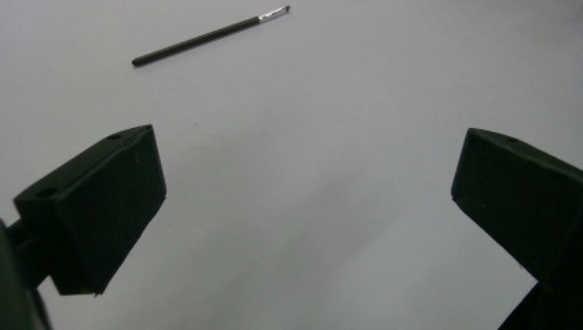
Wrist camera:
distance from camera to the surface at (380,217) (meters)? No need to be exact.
It's 0.18 m away.
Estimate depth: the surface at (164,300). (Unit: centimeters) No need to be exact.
Approximately 14 cm.
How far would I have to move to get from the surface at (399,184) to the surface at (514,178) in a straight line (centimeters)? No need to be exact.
Roughly 12 cm in a straight line.
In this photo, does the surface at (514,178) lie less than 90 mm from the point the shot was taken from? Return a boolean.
true
